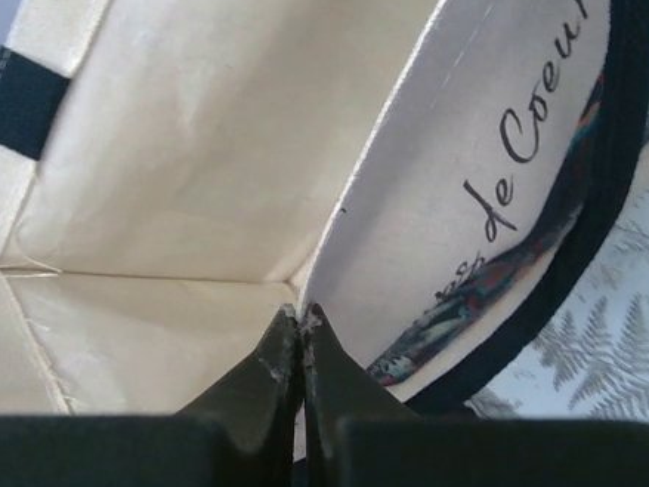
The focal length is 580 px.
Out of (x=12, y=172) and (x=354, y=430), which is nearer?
(x=354, y=430)

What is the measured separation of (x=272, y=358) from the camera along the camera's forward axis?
101 millimetres

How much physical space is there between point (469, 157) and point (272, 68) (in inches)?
5.87

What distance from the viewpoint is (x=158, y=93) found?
25.3 cm

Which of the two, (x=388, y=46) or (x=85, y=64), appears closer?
(x=85, y=64)

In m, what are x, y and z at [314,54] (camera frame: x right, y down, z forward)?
(-0.005, -0.092, 0.282)

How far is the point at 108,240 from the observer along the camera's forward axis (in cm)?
28.4

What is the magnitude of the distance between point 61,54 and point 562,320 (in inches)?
11.81

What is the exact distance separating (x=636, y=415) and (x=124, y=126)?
1.015 feet

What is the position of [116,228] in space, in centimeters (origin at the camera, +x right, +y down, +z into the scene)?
(-10.3, -0.7, 28.3)

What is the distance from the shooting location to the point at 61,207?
0.257 meters

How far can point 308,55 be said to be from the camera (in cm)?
28.2

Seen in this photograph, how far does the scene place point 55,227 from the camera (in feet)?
0.854

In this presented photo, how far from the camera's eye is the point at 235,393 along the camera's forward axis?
86 millimetres

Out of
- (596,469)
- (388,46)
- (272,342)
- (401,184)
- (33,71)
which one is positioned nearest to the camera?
(596,469)

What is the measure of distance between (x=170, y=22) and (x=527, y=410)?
29.4 cm

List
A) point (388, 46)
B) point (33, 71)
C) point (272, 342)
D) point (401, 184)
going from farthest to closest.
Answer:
point (388, 46)
point (33, 71)
point (401, 184)
point (272, 342)

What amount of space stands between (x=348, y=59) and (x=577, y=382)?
8.91 inches

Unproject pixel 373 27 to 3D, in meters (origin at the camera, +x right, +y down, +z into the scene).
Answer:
(0.024, -0.107, 0.288)

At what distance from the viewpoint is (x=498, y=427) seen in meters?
0.034

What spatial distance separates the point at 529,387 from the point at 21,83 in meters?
0.316

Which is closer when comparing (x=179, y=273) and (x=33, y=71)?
(x=33, y=71)

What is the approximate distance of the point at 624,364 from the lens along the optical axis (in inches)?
13.04
